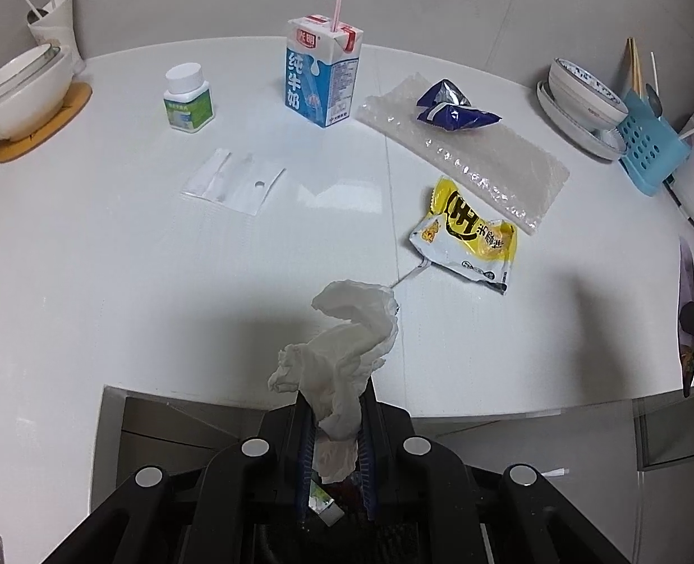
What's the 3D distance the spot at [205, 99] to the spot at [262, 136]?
It's about 7.5 cm.

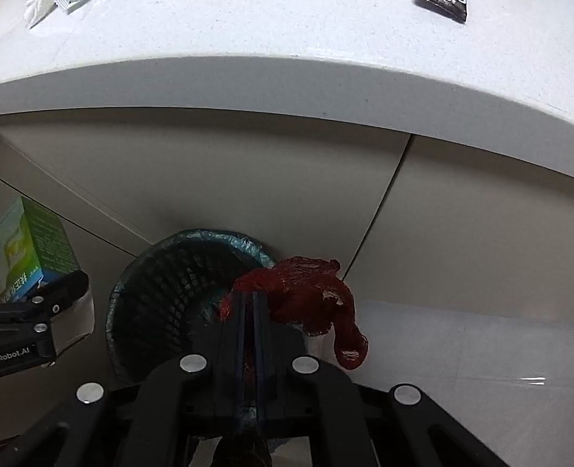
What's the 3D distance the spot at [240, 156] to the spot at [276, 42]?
It's about 12.7 cm.

